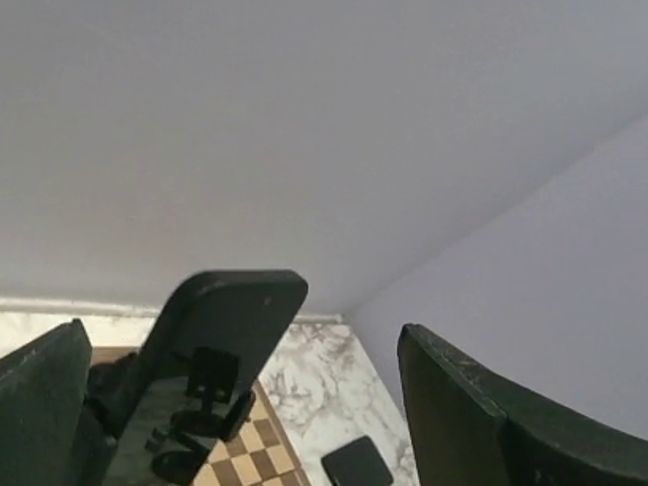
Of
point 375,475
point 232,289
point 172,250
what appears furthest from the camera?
point 375,475

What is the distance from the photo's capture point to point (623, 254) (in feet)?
3.14

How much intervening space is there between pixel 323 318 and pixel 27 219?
0.64m

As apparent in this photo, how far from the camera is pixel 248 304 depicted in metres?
0.19

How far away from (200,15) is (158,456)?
0.24 meters

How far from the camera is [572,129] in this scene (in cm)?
84.9

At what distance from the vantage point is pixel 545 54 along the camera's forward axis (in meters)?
0.62

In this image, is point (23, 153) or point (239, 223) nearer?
point (23, 153)

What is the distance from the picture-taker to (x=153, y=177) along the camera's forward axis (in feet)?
1.48

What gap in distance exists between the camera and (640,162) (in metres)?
0.96

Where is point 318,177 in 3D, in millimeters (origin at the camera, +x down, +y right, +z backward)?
(-61, -6, -589)

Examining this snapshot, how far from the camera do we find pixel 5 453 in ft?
0.33

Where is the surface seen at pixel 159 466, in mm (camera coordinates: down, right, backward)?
(76, -56, -206)

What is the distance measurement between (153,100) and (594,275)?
793 millimetres

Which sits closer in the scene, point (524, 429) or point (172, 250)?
point (524, 429)

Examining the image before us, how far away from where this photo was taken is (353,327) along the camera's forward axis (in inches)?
43.77

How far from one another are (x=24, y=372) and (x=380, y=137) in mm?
501
